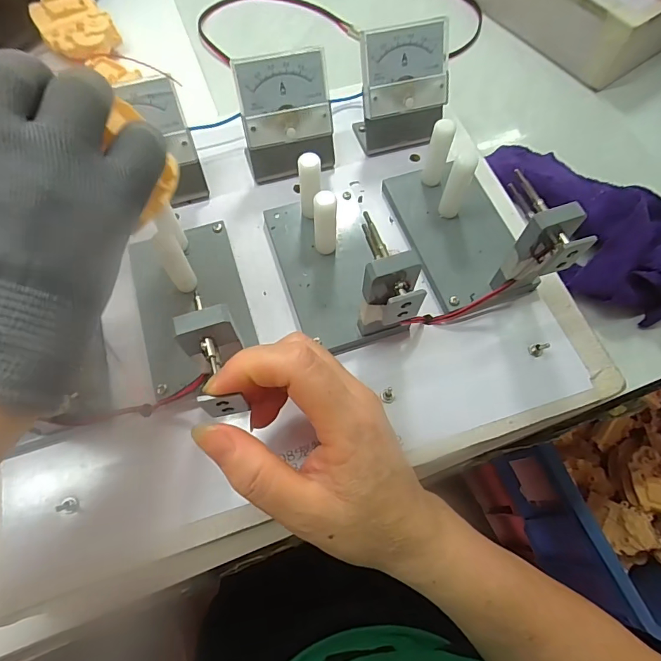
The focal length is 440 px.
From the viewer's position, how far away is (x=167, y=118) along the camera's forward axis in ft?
0.963

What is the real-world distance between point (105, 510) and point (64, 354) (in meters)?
0.127

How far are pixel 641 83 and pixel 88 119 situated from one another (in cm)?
58.2

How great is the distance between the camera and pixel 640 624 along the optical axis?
1.769ft

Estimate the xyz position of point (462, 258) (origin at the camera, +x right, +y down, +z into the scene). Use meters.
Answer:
(0.093, -0.051, 0.308)

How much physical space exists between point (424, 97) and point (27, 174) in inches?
10.93

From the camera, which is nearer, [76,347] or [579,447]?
[76,347]

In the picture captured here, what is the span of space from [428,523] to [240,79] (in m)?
0.299

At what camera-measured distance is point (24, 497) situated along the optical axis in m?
0.248

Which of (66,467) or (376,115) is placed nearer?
(66,467)

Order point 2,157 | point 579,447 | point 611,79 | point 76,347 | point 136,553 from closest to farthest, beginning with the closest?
point 2,157 < point 76,347 < point 136,553 < point 611,79 < point 579,447

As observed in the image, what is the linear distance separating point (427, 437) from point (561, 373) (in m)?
0.099

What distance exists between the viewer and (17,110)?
158mm

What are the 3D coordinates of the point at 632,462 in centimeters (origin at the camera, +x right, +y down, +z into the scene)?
(46.3, 20.2, 66.8)

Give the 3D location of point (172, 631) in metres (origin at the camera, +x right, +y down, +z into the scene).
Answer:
(-0.189, 0.360, 0.523)

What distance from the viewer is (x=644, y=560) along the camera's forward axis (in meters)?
0.667

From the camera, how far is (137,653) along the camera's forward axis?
1.650 feet

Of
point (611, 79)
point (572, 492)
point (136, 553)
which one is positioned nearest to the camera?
point (136, 553)

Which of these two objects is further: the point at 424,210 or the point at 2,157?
the point at 424,210

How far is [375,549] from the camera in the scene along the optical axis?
0.658 ft

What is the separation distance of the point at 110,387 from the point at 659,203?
0.486 meters

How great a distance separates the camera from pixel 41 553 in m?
0.244

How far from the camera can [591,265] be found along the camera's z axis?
356 millimetres
